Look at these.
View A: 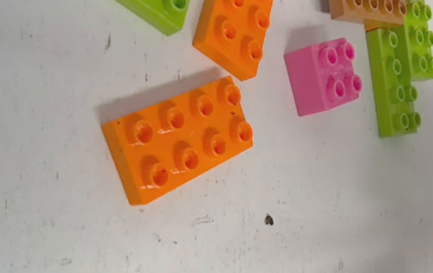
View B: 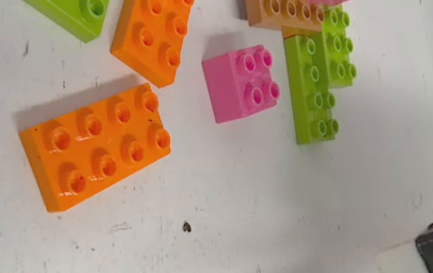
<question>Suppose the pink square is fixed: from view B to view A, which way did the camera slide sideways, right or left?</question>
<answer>left</answer>
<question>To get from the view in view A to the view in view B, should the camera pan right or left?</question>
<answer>right</answer>
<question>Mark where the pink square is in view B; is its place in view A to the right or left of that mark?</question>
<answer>right</answer>
